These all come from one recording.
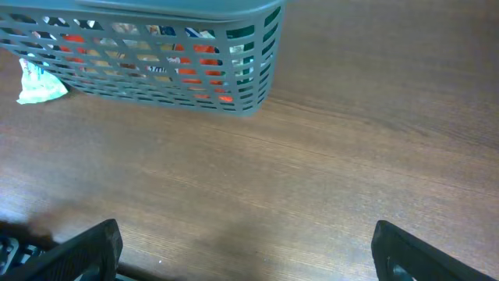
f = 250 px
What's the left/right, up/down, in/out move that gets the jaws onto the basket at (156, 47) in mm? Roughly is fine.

left 92 millimetres, then up 50 millimetres, then forward 195 millimetres

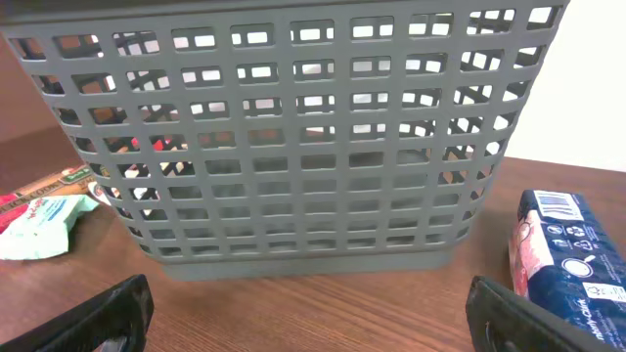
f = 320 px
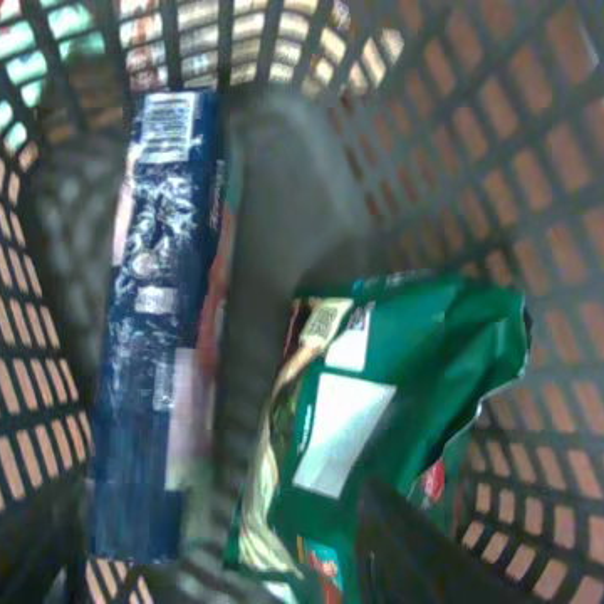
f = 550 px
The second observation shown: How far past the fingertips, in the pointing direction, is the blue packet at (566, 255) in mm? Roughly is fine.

123 millimetres

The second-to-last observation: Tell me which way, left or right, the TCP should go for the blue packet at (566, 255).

right

